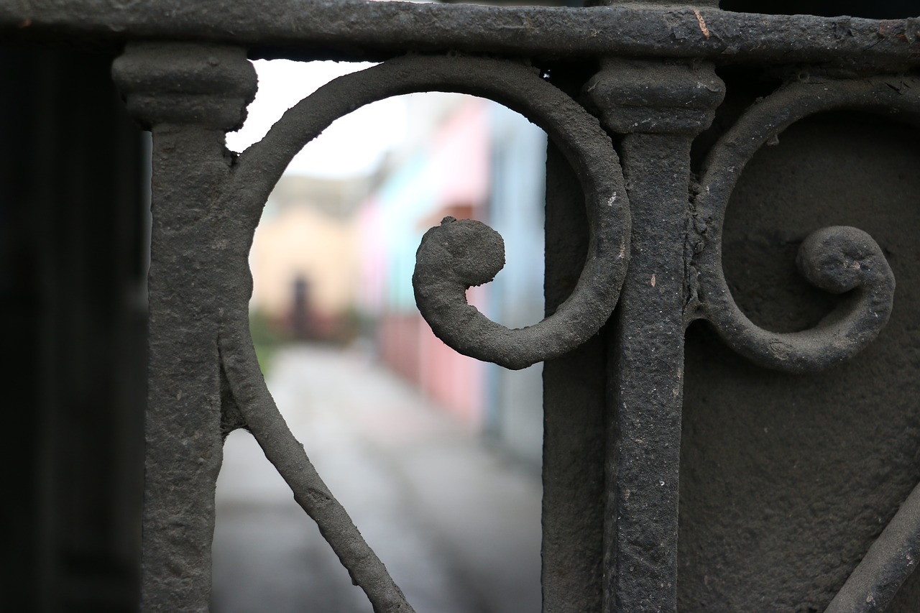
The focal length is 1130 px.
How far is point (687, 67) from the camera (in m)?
0.40
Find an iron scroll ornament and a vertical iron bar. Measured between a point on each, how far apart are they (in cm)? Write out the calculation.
Iron scroll ornament: at (428, 272), depth ≈ 39.0 cm
Vertical iron bar: at (182, 301), depth ≈ 38.6 cm
Difference in the image plane ≈ 8.4 cm
Depth difference = 39.0 - 38.6 = 0.4 cm
Straight-line distance = sqrt(difference in the image plane^2 + depth difference^2) = sqrt(8.4^2 + 0.4^2) = 8.4 cm
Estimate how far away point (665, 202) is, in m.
0.41
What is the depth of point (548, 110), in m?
0.40
